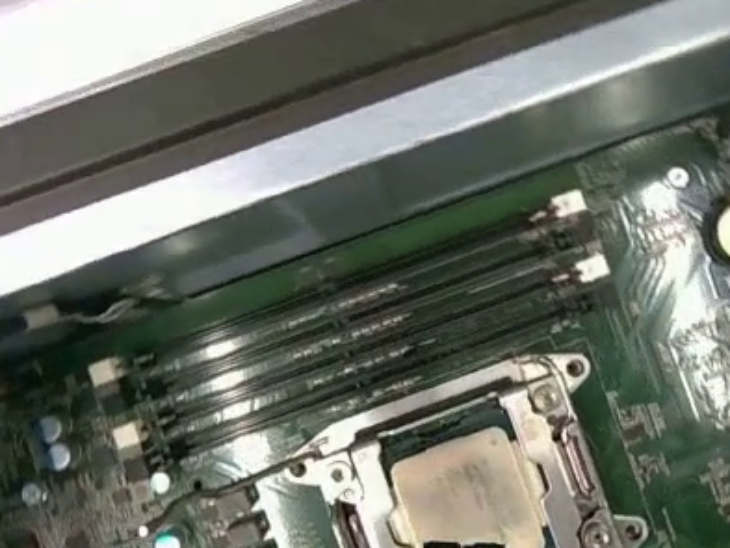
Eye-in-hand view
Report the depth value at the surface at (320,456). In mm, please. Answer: 232 mm
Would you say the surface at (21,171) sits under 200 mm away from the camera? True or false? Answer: true
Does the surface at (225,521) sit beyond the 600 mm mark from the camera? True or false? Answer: false
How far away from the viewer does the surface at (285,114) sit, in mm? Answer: 89 mm
